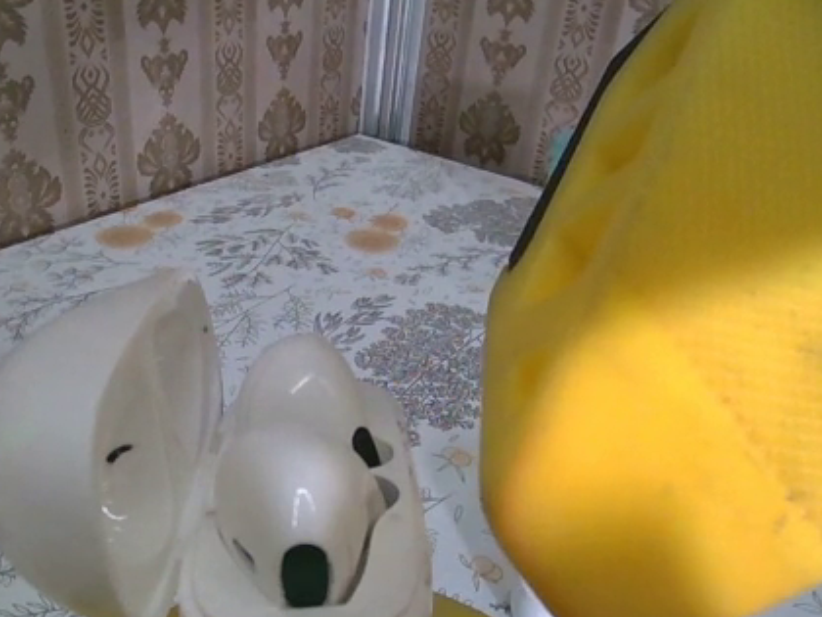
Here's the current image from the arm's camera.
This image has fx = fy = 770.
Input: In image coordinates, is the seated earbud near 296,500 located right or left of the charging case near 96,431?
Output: Right.
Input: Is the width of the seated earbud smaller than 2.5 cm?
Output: Yes.
